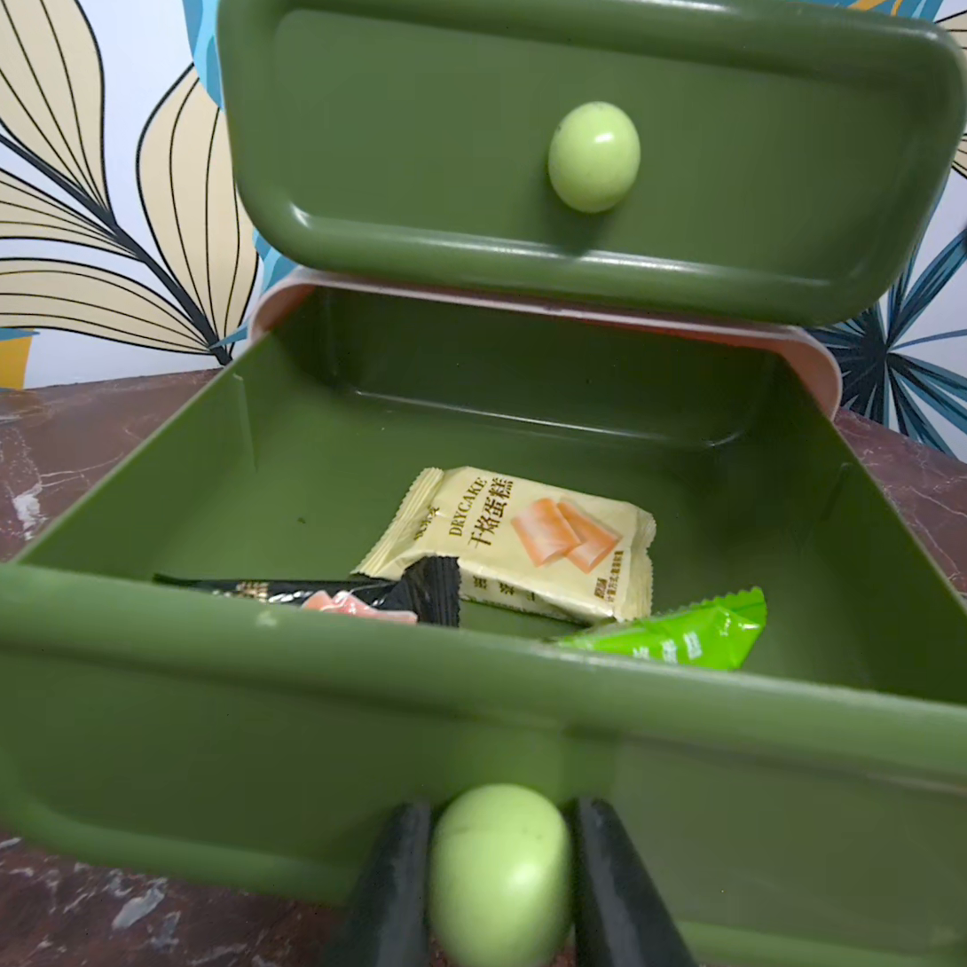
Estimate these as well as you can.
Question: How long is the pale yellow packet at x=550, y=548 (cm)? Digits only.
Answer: 8.4

